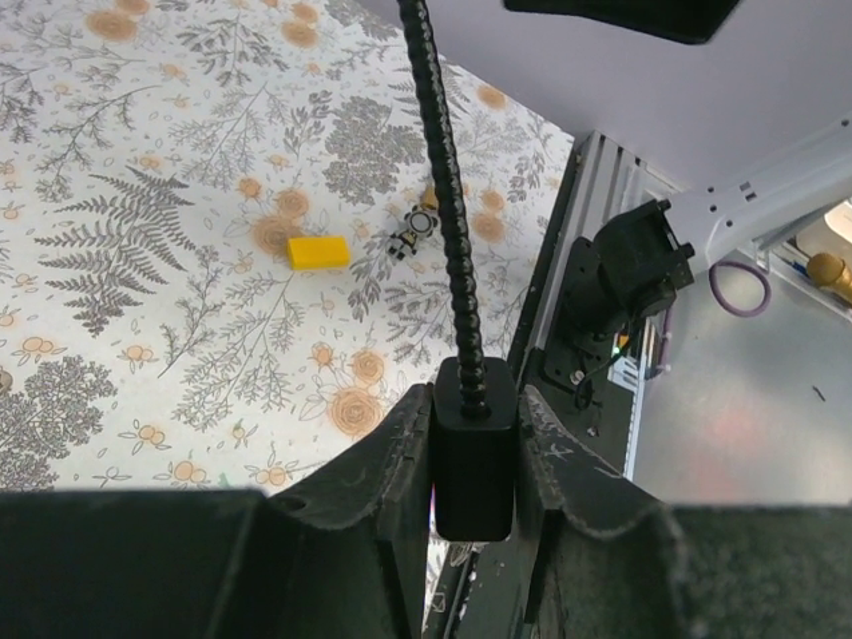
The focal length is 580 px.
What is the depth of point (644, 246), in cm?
49.3
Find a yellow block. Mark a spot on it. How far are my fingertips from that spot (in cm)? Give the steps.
Where the fingertips would meet: at (473, 397), depth ≈ 14.9 cm
Yellow block: at (318, 251), depth ≈ 50.0 cm
Forward = object depth - fingertip depth = 50.0 - 14.9 = 35.1 cm
Right of the fingertips ≈ -13.9 cm
Down from the fingertips ≈ -8.2 cm
Straight-line distance = √(forward² + right² + down²) = √(35.1² + (-13.9)² + (-8.2)²) = 38.6 cm
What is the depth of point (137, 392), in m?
0.398
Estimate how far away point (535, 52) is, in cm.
73.1
